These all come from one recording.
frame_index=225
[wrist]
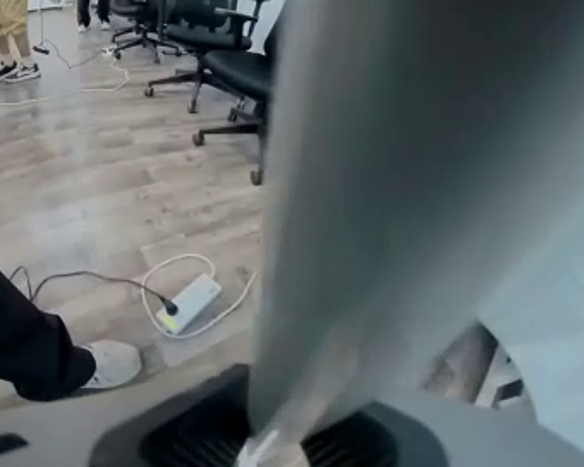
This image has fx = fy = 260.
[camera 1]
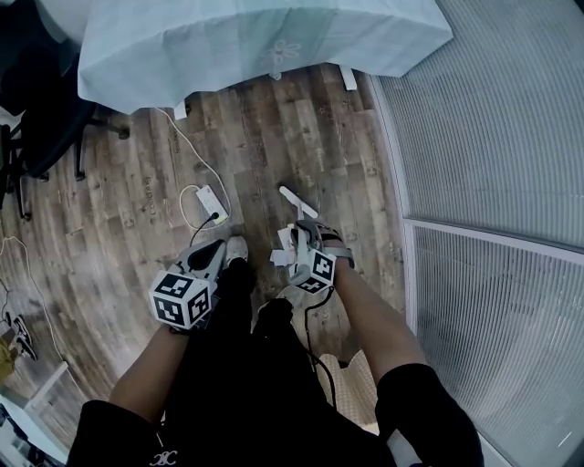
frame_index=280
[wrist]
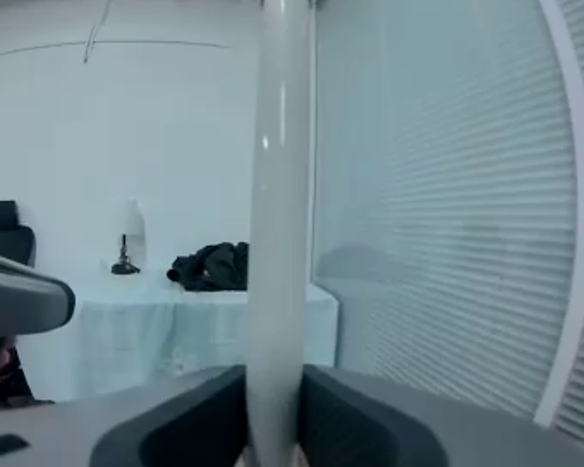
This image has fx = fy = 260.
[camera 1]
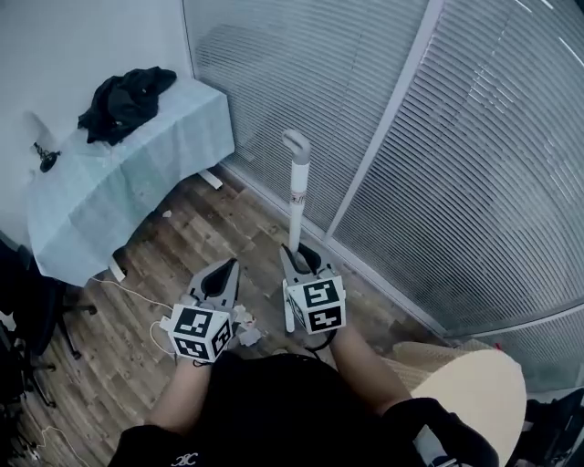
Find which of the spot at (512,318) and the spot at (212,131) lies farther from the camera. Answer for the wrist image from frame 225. spot at (212,131)
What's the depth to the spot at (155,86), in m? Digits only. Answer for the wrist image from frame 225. 1.56
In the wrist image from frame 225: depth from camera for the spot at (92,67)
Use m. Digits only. 1.52
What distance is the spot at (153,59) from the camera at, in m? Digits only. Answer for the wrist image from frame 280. 1.24
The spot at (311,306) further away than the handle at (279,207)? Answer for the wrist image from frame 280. yep
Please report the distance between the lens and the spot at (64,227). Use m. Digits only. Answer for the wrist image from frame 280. 1.14
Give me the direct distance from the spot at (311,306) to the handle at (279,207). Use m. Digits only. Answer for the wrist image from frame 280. 0.95
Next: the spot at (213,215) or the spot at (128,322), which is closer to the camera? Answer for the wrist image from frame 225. spot at (128,322)
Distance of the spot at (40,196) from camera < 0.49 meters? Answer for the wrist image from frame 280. nope
